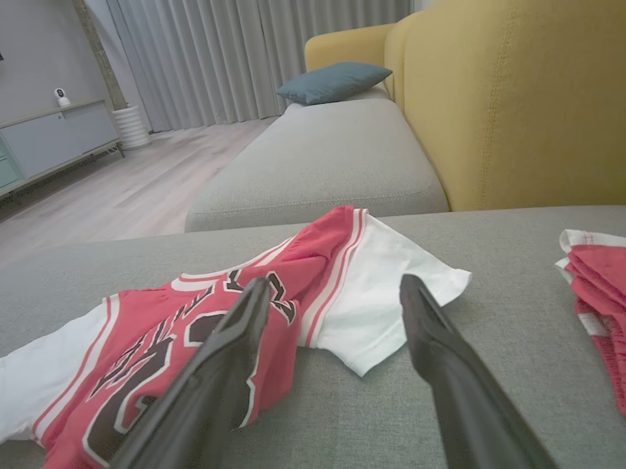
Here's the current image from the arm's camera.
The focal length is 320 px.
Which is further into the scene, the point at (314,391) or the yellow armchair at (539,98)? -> The yellow armchair at (539,98)
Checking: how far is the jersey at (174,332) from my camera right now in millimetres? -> Around 180 mm
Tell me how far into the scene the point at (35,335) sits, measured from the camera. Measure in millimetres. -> Around 335 mm
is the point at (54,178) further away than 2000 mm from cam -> Yes
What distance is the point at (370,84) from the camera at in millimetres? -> Around 1670 mm
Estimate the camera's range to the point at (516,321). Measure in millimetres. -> Around 242 mm
